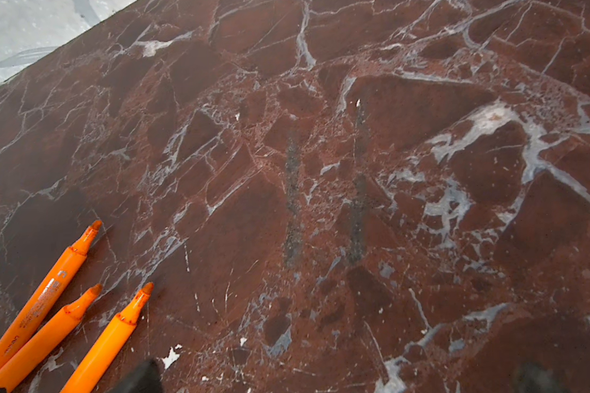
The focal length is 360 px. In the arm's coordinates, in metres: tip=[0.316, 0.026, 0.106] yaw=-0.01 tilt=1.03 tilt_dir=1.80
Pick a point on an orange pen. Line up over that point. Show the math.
Orange pen: at (30, 318)
Where the gripper would land: (405, 382)
Error right in the image ≈ -0.270 m
Error up in the image ≈ 0.042 m
Image right, in the arm's axes = (cos(yaw), sin(yaw)) = (cos(-0.01), sin(-0.01)) = (1.000, -0.010)
Image up, in the arm's axes = (-sin(yaw), cos(yaw)) = (0.010, 1.000)
Move = error right × image right + error up × image up = -0.270 × (1.000, -0.010) + 0.042 × (0.010, 1.000) = (-0.270, 0.045) m
Target = tip + move = (0.316, 0.026) + (-0.270, 0.045) = (0.046, 0.071) m
Distance to move = √((-0.270)² + 0.045²) = 0.274 m
Lined up before moving (within 0.02 m)? 0.274 ≥ 0.02, so no
